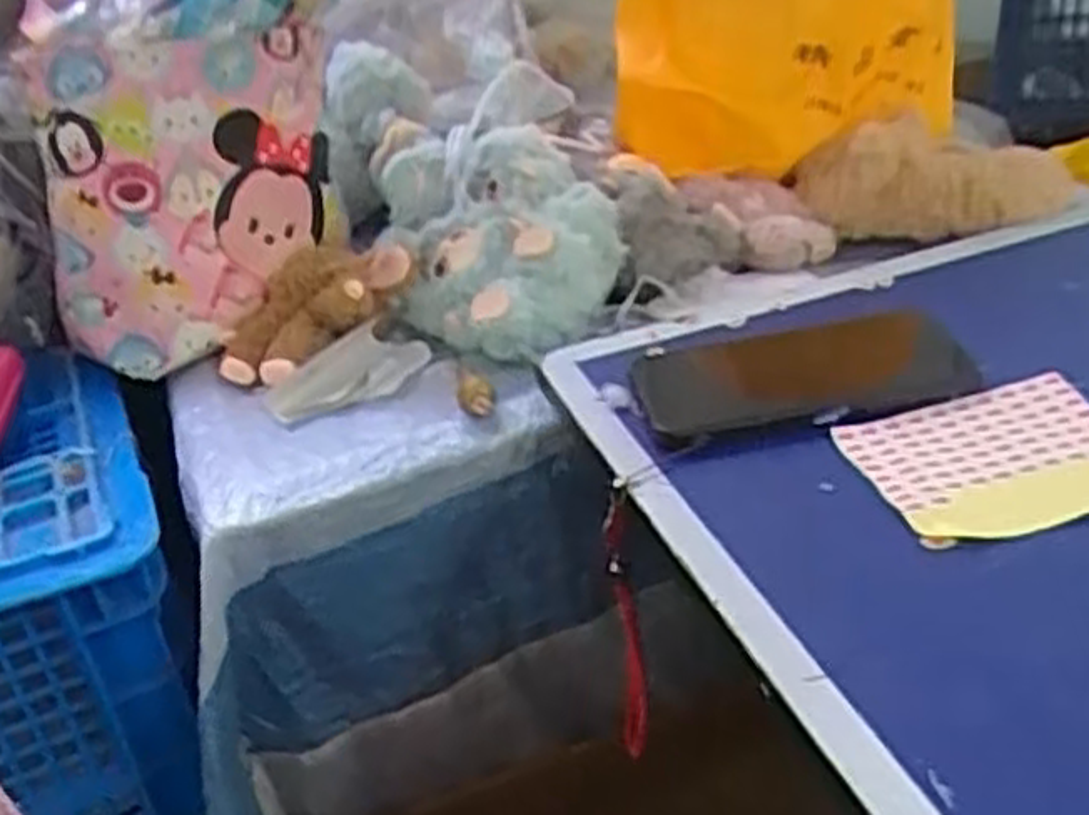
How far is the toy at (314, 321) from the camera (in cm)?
73.1
